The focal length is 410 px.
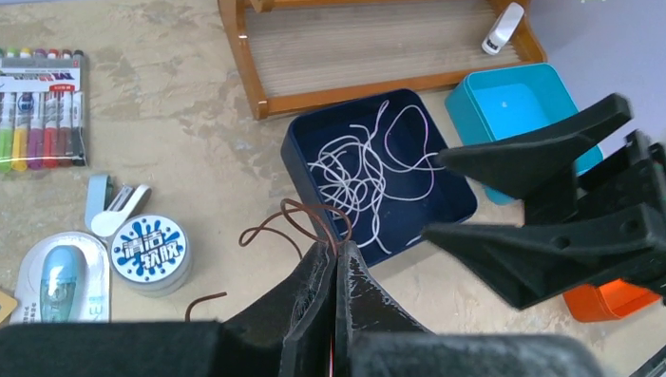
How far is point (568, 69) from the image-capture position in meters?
0.72

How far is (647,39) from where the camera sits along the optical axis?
595 millimetres

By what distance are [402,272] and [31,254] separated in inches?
14.84

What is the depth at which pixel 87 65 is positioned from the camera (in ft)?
1.57

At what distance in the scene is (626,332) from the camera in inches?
21.45

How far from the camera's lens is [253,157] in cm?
49.2

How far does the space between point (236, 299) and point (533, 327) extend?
1.219ft

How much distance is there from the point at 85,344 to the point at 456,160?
11.10 inches

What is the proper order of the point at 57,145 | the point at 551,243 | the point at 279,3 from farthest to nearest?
the point at 57,145
the point at 279,3
the point at 551,243

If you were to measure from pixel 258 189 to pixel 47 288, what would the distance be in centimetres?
21.4

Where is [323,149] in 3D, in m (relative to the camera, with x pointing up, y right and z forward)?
(0.049, -0.011, 0.516)

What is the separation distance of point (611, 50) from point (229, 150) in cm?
63.6

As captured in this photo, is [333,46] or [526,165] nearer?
[526,165]

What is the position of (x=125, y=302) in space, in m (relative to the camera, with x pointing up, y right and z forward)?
(-0.109, -0.198, 0.403)

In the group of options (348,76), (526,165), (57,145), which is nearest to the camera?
(526,165)

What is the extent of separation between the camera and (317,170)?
1.649ft

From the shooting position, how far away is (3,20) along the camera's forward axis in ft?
1.55

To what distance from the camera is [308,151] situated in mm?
510

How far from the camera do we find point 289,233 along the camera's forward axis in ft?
1.54

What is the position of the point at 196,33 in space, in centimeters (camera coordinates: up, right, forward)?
(19.9, -17.5, 53.2)

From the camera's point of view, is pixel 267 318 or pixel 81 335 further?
pixel 267 318

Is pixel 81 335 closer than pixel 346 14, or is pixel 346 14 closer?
pixel 81 335

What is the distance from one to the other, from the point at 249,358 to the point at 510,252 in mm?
226
